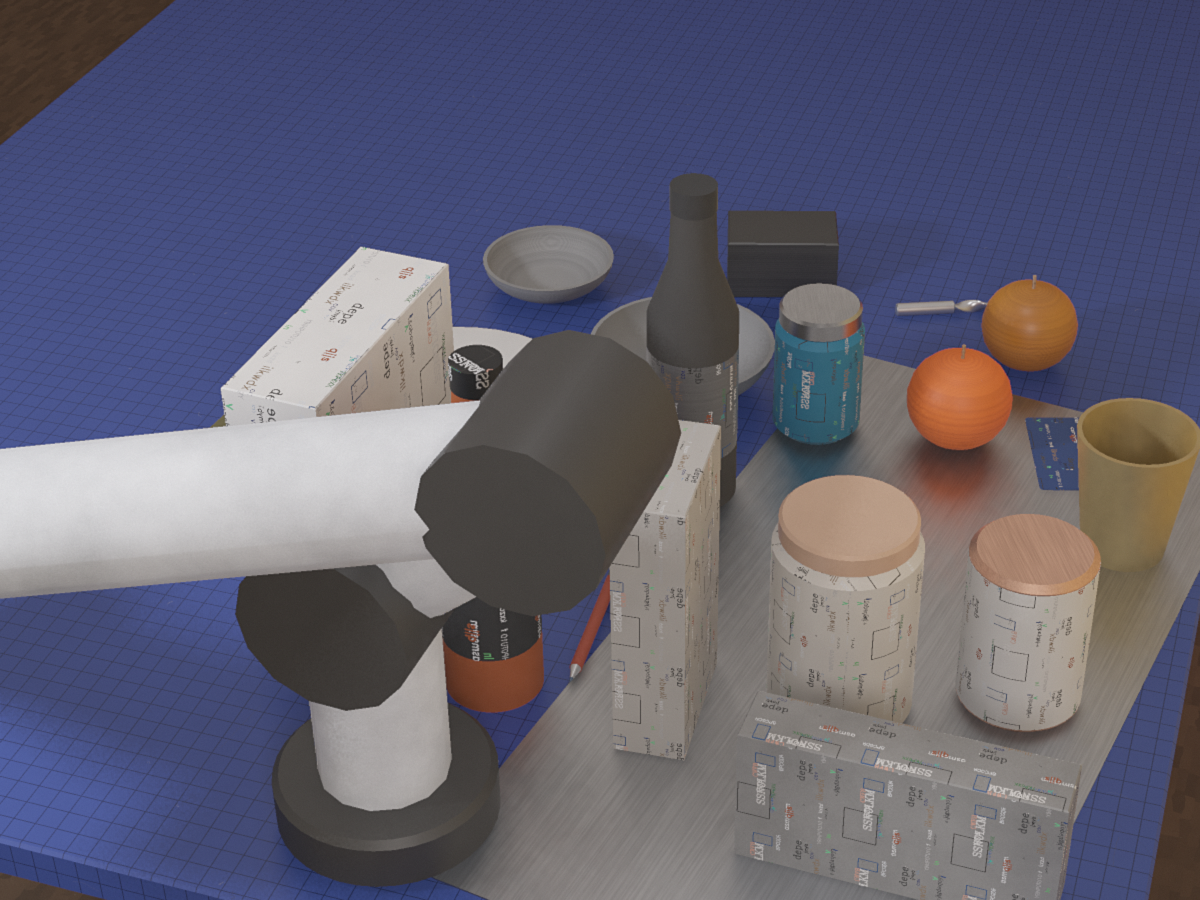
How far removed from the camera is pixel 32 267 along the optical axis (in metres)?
1.740

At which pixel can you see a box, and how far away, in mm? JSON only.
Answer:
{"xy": [668, 604], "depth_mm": 1195}

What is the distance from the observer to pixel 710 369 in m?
1.391

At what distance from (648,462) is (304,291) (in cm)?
72.4

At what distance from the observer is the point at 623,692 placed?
124.1cm

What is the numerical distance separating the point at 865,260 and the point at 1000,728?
0.547 meters

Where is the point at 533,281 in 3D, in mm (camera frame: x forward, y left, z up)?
(1700, 52, 132)

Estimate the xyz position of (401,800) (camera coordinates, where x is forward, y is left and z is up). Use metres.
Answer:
(1.180, 0.108, -0.190)

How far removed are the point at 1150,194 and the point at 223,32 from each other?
0.893 metres

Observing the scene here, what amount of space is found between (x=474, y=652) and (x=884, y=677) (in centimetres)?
23.8

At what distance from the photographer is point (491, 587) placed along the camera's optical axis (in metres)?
1.032

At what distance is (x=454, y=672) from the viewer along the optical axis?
4.241ft

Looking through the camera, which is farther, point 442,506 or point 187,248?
point 187,248

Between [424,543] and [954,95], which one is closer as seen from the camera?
[424,543]

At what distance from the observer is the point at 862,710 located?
1246mm

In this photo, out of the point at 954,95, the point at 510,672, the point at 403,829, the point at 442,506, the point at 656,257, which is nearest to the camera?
the point at 442,506

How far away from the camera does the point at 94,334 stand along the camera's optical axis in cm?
165.5

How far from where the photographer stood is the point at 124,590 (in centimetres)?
140.0
